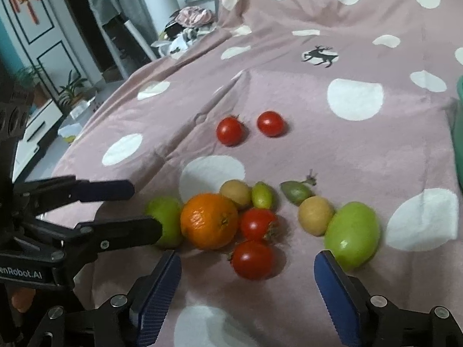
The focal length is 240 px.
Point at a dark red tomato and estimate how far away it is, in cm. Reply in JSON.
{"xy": [271, 124], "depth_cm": 24.4}
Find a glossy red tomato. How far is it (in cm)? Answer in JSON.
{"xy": [230, 131], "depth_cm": 24.8}
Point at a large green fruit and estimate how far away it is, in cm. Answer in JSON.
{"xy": [354, 231], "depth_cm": 13.6}
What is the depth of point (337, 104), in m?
0.250
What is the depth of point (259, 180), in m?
0.221
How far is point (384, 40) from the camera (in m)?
0.378
